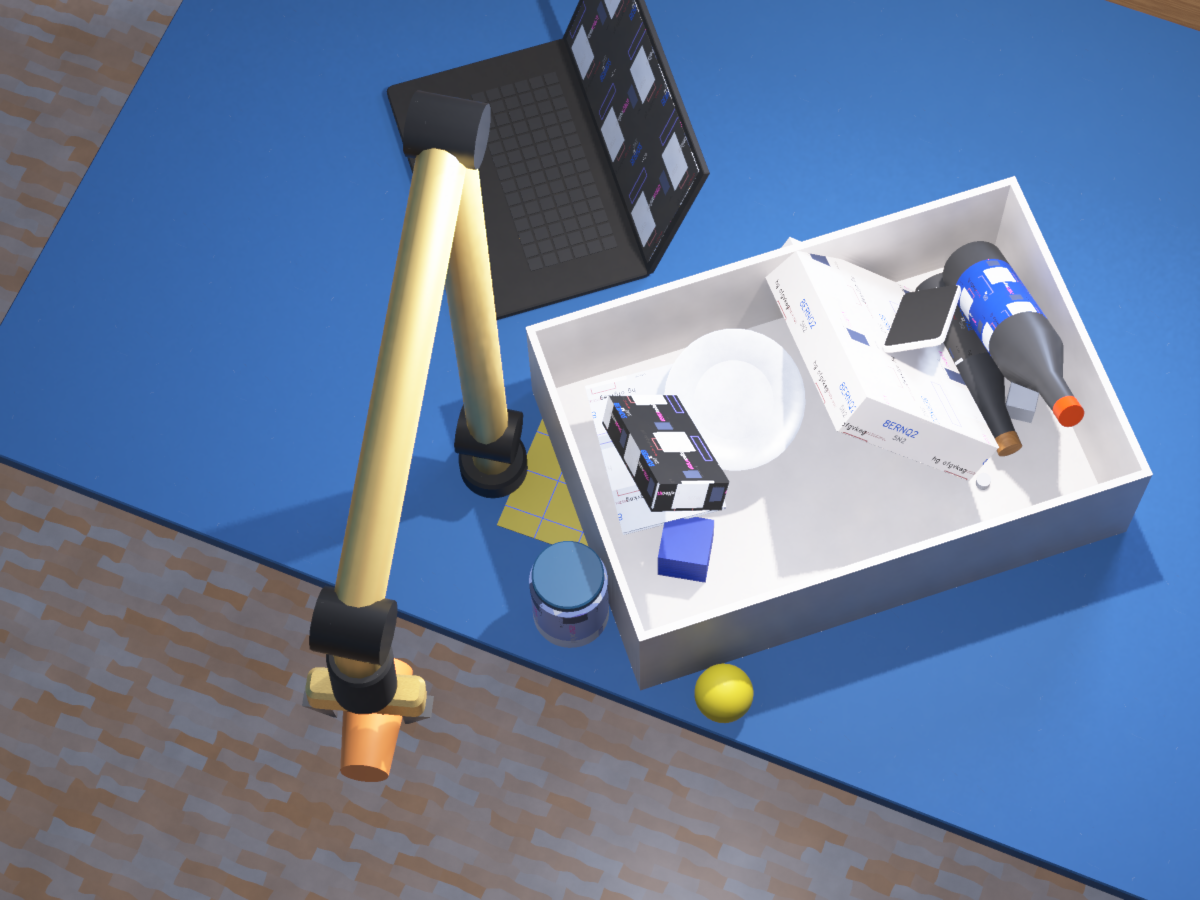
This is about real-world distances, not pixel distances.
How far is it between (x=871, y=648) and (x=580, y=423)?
43.9 centimetres

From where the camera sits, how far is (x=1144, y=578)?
2946mm

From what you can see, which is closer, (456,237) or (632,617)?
(456,237)

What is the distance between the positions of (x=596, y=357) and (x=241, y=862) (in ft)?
3.158

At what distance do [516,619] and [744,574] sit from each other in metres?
0.270

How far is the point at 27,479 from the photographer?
3731 mm

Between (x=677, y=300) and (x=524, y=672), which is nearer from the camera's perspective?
(x=677, y=300)

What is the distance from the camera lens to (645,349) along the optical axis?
9.970 feet

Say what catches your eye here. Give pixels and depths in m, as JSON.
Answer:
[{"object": "ball", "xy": [723, 693], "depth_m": 2.831}, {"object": "plate", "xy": [740, 396], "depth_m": 2.928}]

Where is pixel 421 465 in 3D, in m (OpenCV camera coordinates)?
(-0.212, 0.018, 3.020)

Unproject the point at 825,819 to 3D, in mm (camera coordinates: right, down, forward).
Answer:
(311, 509, 3503)

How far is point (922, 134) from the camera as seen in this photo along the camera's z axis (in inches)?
125.54

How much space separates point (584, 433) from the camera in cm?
302.9

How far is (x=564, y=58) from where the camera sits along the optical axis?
10.594 feet

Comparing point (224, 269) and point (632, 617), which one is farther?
point (224, 269)

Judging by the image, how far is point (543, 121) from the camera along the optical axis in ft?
10.474

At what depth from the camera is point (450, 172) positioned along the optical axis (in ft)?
7.524

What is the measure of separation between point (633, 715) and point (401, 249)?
139.9 centimetres
